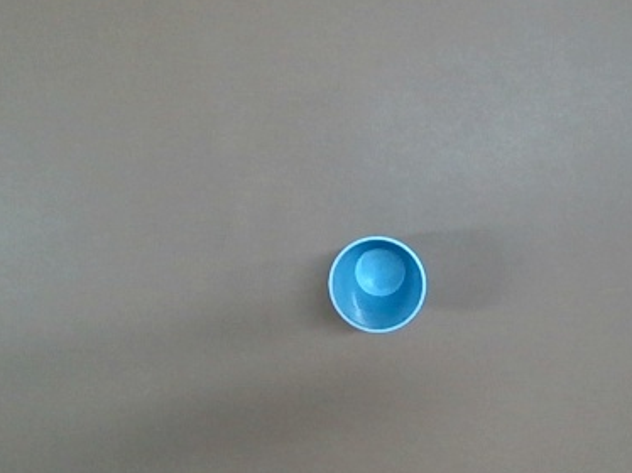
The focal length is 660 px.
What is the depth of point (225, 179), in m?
0.619
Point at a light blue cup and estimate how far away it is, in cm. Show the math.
Location: (374, 277)
Edges: (328, 284), (426, 284)
Span in the image = 426 - 328 = 98 px
True span ≈ 8.9 cm
Depth = focal length * true span / span in the image = 660 * 8.9 / 98 = 59.9 cm
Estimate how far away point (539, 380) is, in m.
0.629
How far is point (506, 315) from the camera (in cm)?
62.5
